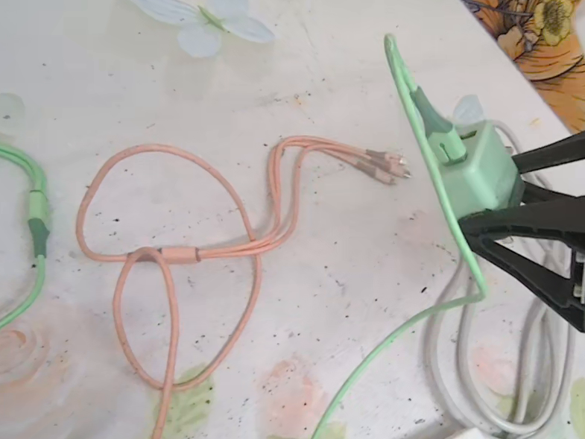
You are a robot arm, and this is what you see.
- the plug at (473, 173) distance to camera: 228 mm
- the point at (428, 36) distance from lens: 583 mm
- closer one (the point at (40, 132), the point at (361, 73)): the point at (40, 132)
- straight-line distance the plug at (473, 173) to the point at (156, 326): 212 mm
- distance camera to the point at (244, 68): 476 mm
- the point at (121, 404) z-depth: 306 mm
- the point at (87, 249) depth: 347 mm
